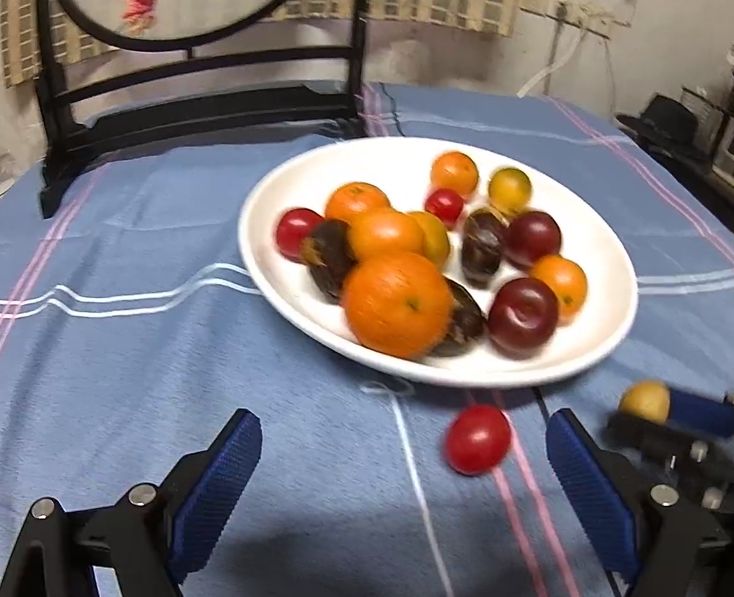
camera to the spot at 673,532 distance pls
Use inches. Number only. 1.9
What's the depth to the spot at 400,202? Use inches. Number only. 11.8
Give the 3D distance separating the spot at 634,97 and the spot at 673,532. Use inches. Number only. 58.9
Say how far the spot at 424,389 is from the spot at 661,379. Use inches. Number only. 6.0
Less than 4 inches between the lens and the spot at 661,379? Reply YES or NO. NO
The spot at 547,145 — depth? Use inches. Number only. 17.7
